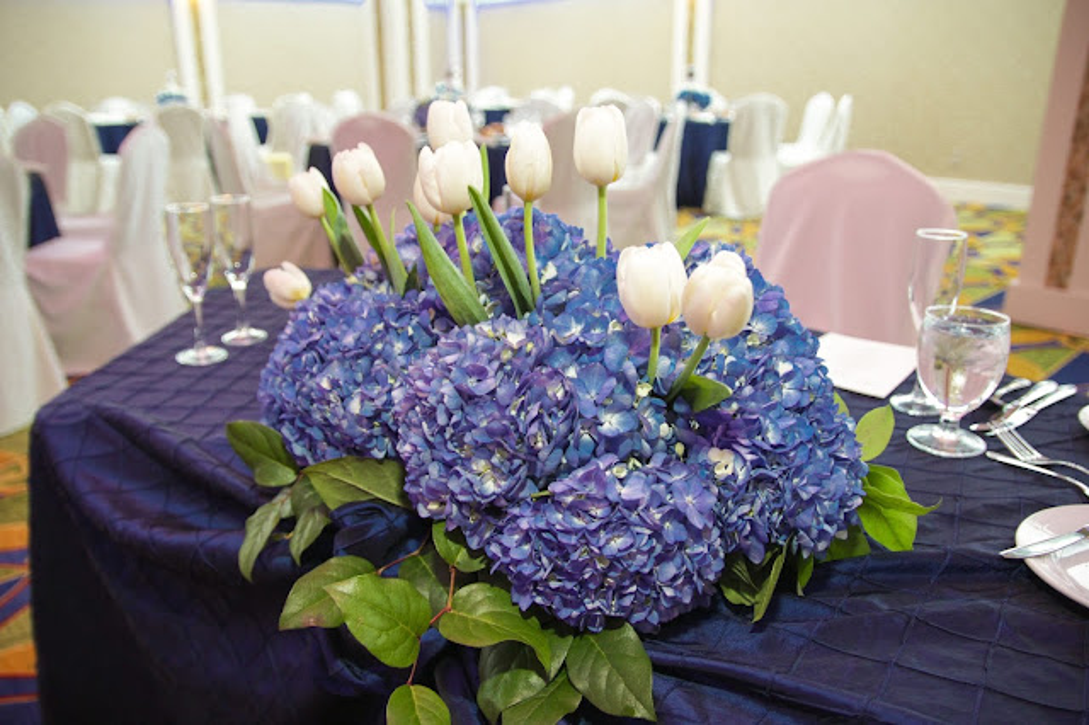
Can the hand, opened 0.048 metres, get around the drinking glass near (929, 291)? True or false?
False
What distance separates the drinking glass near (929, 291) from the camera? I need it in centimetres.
140 centimetres
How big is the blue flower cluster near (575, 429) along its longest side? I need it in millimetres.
483 millimetres
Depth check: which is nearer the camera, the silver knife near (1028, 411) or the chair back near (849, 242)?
The silver knife
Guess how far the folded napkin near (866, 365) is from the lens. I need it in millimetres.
1459 millimetres
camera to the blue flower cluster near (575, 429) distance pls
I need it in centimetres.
90 centimetres
